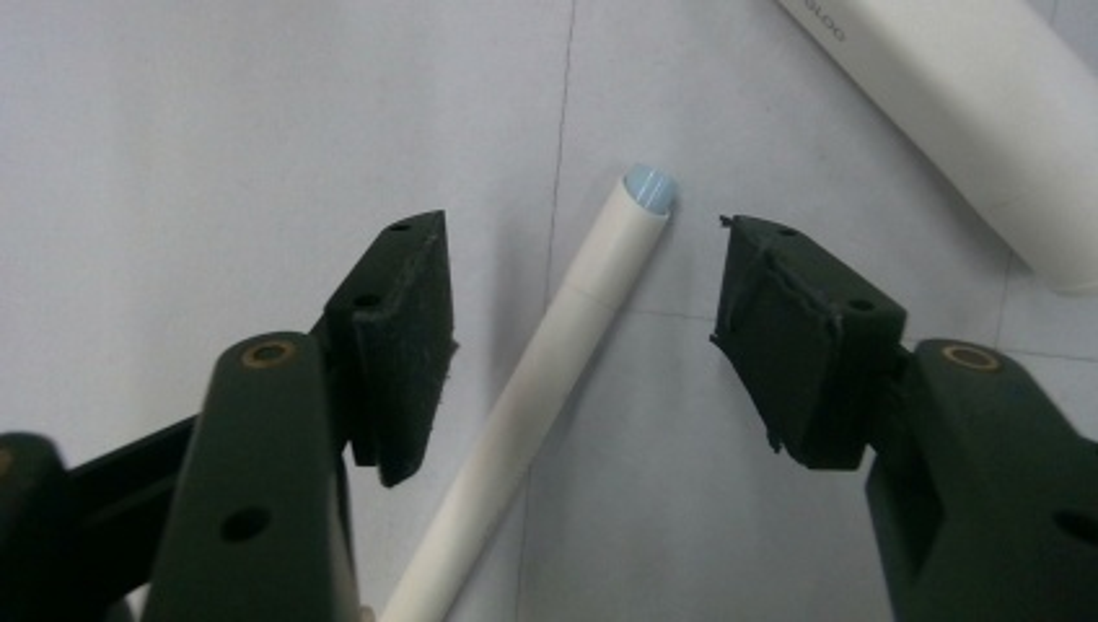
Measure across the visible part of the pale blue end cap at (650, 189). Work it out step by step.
Real size ≈ 1.0 cm
Endpoints: (625, 177), (671, 200)
Apparent size = sqrt((671 - 625)^2 + (200 - 177)^2) = 51 px
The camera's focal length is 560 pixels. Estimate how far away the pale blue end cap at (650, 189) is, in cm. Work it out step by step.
Distance from the camera = focal length * real size / apparent size = 560 * 1.0 / 51 = 11.0 cm
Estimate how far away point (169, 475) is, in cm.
7.0
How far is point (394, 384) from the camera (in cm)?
7.8
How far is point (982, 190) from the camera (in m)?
0.099
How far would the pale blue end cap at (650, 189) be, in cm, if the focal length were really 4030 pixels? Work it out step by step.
Distance from the camera = focal length * real size / apparent size = 4030 * 1.0 / 51 = 79.0 cm
